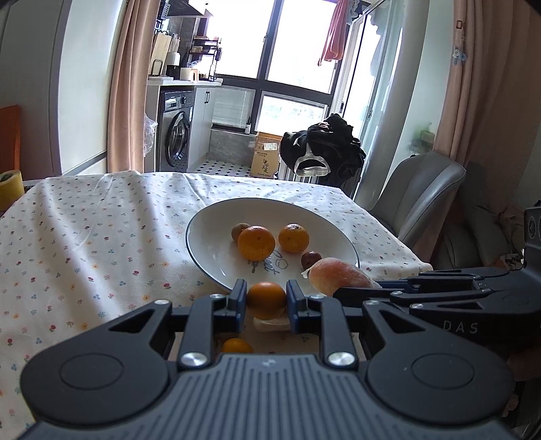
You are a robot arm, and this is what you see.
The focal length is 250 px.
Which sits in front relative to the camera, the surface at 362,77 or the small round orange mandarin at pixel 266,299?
That would be the small round orange mandarin at pixel 266,299.
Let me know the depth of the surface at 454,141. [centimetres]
Maybe 92.5 centimeters.
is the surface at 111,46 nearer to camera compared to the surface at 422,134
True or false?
true
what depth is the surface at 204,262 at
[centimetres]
The camera is 25.2 centimeters from the surface at 204,262.
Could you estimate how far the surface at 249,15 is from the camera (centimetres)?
Maybe 210.0 centimeters.
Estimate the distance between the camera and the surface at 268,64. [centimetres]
Around 236.2 centimeters.
